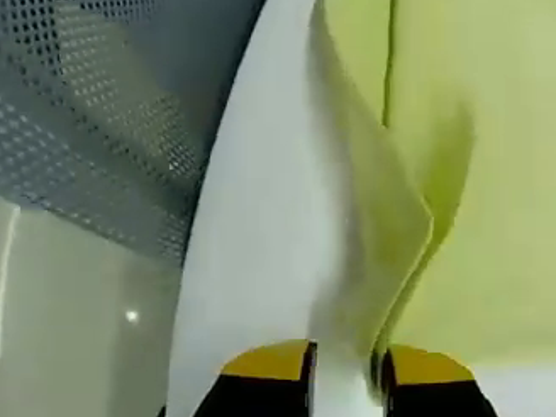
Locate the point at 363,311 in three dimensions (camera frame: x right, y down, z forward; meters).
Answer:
(0.032, 0.040, 0.133)

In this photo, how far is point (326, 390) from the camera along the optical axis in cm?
12.5

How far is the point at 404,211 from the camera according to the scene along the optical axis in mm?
130

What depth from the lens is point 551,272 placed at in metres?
0.14

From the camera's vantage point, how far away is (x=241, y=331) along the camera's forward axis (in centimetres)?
12.9

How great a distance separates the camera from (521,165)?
0.15 m

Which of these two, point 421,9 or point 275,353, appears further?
point 421,9

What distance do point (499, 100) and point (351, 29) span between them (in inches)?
3.45

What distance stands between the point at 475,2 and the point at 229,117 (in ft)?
0.59

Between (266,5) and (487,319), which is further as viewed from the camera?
(266,5)

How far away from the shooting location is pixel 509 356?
12.6 cm

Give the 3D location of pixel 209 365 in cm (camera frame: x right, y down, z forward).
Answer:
(-2.7, 5.8, 12.4)

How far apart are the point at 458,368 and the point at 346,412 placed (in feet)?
0.19

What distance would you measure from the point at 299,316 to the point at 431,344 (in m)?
0.05

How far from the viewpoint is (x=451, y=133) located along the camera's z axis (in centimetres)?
15.0

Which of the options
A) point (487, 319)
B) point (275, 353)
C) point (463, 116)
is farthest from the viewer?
point (463, 116)

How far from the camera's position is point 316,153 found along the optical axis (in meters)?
0.15

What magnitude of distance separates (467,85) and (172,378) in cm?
19.0

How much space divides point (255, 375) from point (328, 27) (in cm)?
15.9

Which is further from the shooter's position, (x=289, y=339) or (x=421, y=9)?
(x=421, y=9)

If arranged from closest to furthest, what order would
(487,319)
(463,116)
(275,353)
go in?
1. (275,353)
2. (487,319)
3. (463,116)

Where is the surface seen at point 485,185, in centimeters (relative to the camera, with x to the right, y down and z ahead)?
(9.5, -0.9, 14.5)

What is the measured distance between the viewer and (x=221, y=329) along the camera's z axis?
0.420ft
